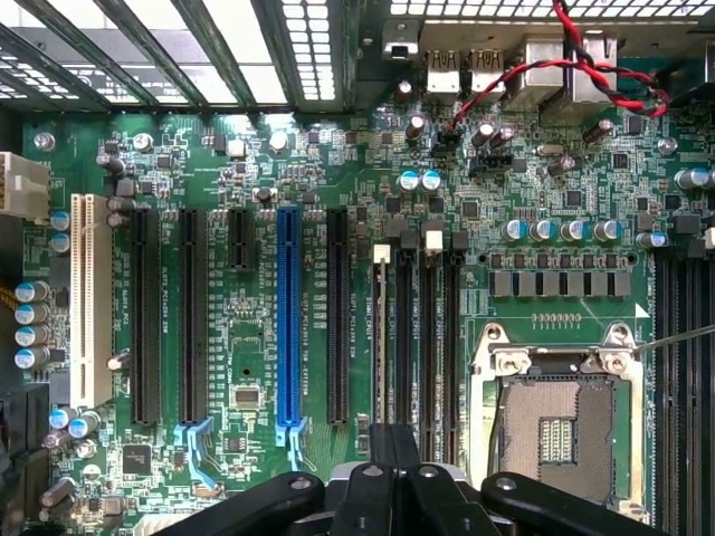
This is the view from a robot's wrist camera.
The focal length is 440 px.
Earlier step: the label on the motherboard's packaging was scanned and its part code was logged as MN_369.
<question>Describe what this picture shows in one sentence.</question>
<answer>A green computer motherboard with expansion slots, memory slots and an empty processor socket sits in a metal case, with a black gripper reaching in from the bottom edge.</answer>
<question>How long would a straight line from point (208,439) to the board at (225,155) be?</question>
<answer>Somewhere around 5 in.</answer>
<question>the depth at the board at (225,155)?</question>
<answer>The board at (225,155) sits about 7 in away.</answer>
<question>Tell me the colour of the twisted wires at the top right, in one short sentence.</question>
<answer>The twisted wires are red and black.</answer>
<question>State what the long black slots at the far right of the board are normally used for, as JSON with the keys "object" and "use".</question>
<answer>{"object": "memory slots", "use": "holding RAM modules and connecting them to the motherboard"}</answer>
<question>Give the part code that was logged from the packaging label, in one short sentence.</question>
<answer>The logged part code was MN_369.</answer>
